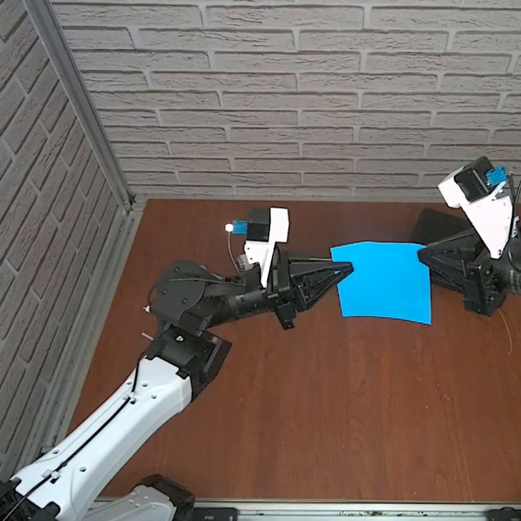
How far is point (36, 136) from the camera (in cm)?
89.2
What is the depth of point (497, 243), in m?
0.47
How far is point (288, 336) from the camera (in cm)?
98.3
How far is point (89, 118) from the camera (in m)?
1.05
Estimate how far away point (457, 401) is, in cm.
90.2
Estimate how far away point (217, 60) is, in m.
0.97
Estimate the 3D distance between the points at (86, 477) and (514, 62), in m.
1.01
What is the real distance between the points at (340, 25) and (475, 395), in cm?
76.5
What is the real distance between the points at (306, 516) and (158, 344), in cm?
43.4
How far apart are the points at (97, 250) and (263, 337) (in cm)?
48.9
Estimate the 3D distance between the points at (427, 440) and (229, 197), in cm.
77.2
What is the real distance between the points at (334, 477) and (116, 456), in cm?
45.4
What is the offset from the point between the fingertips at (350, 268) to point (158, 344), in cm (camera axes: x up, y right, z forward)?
-9.0, -23.2, -2.2
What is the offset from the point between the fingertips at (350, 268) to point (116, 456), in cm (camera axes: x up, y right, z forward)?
-18.1, -23.9, -12.0
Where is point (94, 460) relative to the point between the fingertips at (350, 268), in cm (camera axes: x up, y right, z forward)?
-17.5, -24.9, -14.1
